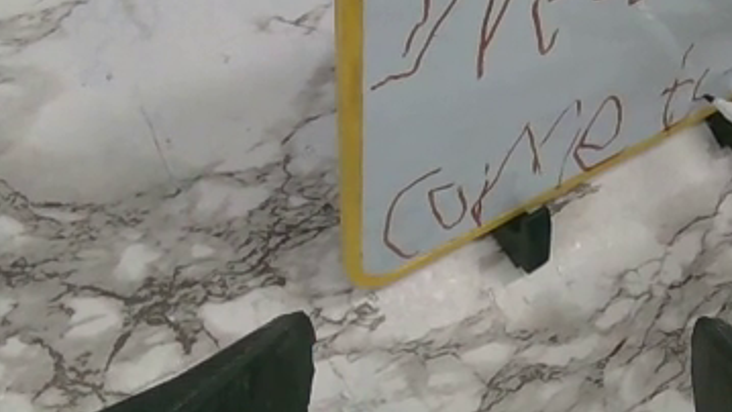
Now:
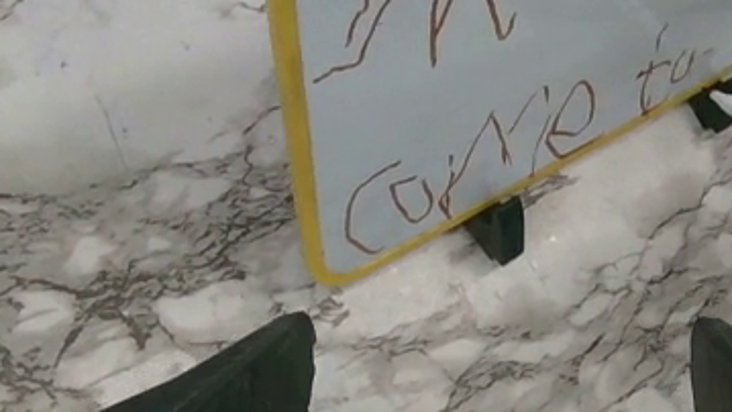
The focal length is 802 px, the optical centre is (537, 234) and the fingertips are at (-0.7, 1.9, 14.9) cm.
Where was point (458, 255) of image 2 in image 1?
[487, 261]
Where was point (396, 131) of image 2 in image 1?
[439, 139]
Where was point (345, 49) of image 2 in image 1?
[402, 59]
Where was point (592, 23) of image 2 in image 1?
[626, 41]
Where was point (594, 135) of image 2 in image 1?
[618, 149]
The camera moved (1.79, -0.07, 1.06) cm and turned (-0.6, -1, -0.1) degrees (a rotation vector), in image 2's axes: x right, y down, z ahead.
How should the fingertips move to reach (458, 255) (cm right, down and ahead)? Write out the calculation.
Same point in image 1: (487, 261)
Lens distortion: small
With the camera's turn undone = (487, 261) rotated by (0.6, 1, 0.1) degrees = (501, 252)
Parallax in x = 501 − 458 = 43 px
Pixels from centre = 501 − 537 = -36 px
Depth = (focal length × move right − pixels from centre × move ahead) / parallax = (802 × 1.79 − (-36) × 1.06) / 43 = (1435.58 − (-38.16)) / 43 = 1473.74 / 43 = 34.3 cm
Right of the camera = (x − centre x) × depth / focal length = (458 − 537) × 34.3 / 802 = -3.4 cm
Down from the camera = (y − centre y) × depth / focal length = (255 − 234) × 34.3 / 802 = 0.9 cm
Offset = (right, down, depth) − fingertips = (-3.4, 0.9, 34.3) − (-0.7, 1.9, 14.9) = (-2.7, -1.0, 19.4) cm
If I closed now, would that point be between the fingertips? no
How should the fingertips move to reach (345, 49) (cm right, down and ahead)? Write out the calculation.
Same point in image 1: (402, 59)
Lens distortion: small
With the camera's turn undone = (402, 59) rotated by (0.6, 1, 0.1) degrees = (416, 50)
Parallax in x = 416 − 345 = 71 px
Pixels from centre = 416 − 537 = -121 px
Depth = (focal length × move right − pixels from centre × move ahead) / parallax = (802 × 1.79 − (-121) × 1.06) / 71 = (1435.58 − (-128.26)) / 71 = 1563.84 / 71 = 22.0 cm
Right of the camera = (x − centre x) × depth / focal length = (345 − 537) × 22.0 / 802 = -5.3 cm
Down from the camera = (y − centre y) × depth / focal length = (49 − 234) × 22.0 / 802 = -5.1 cm
Offset = (right, down, depth) − fingertips = (-5.3, -5.1, 22.0) − (-0.7, 1.9, 14.9) = (-4.6, -7.0, 7.1) cm
If I closed now, would that point be between the fingertips? no
